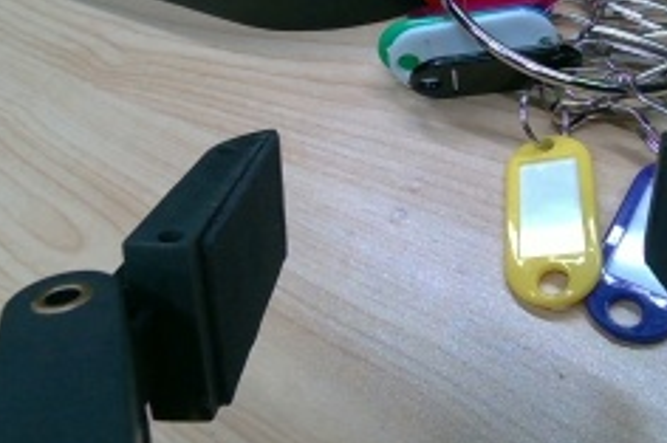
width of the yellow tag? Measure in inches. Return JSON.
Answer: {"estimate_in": 0.8}
